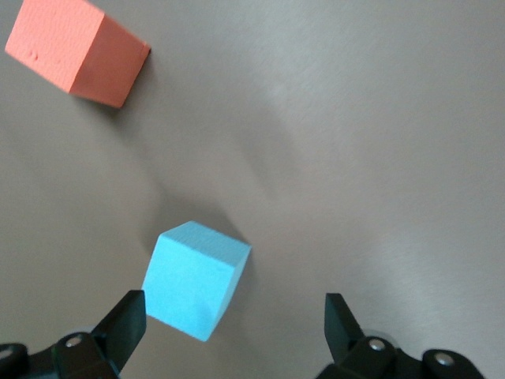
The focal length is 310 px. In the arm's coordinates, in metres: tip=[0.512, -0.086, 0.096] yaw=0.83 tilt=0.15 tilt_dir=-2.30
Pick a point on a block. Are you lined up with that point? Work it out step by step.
Block: at (67, 39)
Going straight down, the gripper lands at: (261, 254)
Error right in the image: about -0.122 m
Error up in the image: about 0.165 m
Image right, in the arm's axes = (cos(yaw), sin(yaw)) = (cos(0.83), sin(0.83)) = (0.675, 0.738)
Image up, in the arm's axes = (-sin(yaw), cos(yaw)) = (-0.738, 0.675)
Move = error right * image right + error up * image up = -0.122 * (0.675, 0.738) + 0.165 * (-0.738, 0.675) = (-0.204, 0.021) m
Goal = tip + move = (0.512, -0.086) + (-0.204, 0.021) = (0.308, -0.065) m
Length of the move = sqrt((-0.204)^2 + 0.021^2) = 0.205 m
Lined up (within 0.02 m)? 0.205 >= 0.02, so no
